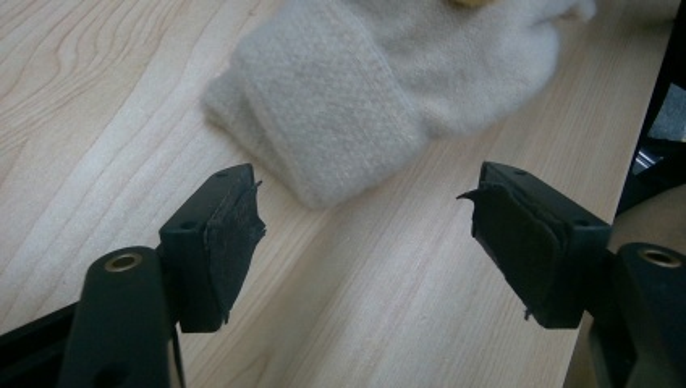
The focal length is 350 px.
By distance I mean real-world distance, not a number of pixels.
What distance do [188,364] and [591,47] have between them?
1.013 feet

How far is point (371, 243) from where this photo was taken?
167 mm

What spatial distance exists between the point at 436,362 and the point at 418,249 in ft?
0.167

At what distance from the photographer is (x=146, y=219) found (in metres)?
0.148

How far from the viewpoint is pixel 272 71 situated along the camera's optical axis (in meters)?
0.145

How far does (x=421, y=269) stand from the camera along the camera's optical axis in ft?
0.552

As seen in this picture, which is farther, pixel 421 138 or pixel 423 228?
pixel 423 228

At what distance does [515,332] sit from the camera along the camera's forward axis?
16.9 cm

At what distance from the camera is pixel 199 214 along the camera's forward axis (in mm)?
76

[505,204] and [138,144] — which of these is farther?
[138,144]

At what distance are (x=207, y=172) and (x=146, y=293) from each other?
10.5 cm

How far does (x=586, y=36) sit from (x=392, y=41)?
0.190 meters

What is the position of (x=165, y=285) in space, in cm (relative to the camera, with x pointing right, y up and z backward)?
(-3.4, -1.8, -6.8)

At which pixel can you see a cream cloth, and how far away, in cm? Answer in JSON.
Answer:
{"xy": [348, 97], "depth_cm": 14.5}

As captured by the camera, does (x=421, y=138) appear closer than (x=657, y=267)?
No

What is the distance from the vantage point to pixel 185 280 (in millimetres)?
73

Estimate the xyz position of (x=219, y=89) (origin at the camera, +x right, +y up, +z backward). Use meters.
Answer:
(-0.058, 0.049, -0.164)

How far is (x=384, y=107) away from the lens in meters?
0.146
